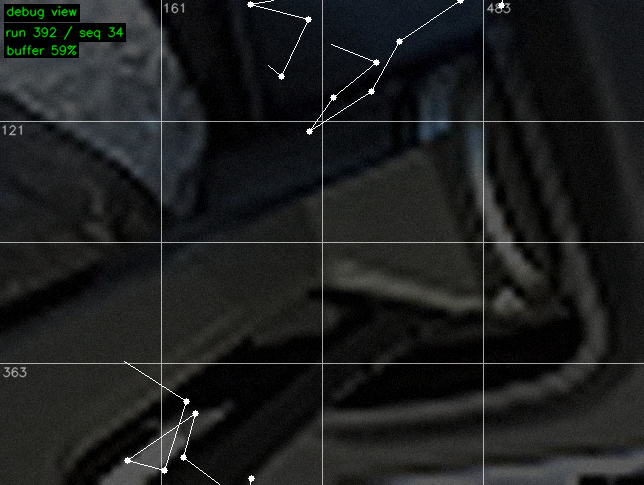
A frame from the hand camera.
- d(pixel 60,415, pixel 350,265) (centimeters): 12.4
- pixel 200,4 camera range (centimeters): 54.3
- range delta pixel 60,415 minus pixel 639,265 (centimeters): -17.3
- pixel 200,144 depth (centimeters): 43.7
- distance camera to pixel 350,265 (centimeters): 30.8
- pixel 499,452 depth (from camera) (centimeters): 44.9
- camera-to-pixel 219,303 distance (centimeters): 25.6
